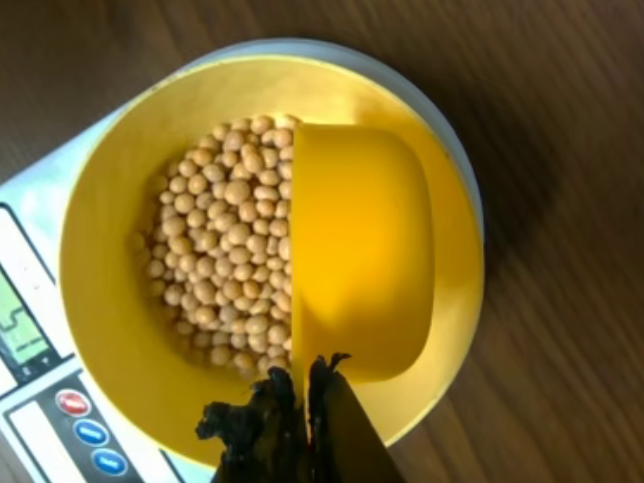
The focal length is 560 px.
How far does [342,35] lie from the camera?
0.228 metres

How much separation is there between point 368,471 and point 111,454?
19.5 centimetres

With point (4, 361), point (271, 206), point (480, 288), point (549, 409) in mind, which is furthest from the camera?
point (549, 409)

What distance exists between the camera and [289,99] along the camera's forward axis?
0.553 ft

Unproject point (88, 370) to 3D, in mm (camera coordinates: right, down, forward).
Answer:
(-66, 37, 156)

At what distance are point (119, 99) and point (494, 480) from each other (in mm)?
230

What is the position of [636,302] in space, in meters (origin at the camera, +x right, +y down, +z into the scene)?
(0.131, 0.025, 0.244)

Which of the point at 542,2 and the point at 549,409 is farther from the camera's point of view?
the point at 549,409

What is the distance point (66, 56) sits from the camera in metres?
0.226

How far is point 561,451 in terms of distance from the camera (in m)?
0.251

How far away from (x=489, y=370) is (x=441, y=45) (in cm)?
13.8

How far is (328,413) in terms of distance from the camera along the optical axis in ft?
0.257

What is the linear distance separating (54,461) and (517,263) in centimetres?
21.1

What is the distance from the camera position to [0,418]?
0.228 meters

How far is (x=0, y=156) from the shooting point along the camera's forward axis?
0.230 m

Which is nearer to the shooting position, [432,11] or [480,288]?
[480,288]

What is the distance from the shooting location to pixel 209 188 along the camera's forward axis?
184 millimetres

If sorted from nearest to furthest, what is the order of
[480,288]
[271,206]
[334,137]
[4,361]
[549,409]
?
[334,137] → [480,288] → [271,206] → [4,361] → [549,409]

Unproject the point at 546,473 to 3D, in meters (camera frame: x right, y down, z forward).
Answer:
(0.096, 0.100, 0.252)

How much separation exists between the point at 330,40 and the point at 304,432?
0.184m

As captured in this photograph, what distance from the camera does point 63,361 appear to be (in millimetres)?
221

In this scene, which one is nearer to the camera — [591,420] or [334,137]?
[334,137]

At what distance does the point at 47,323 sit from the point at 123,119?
0.370 ft
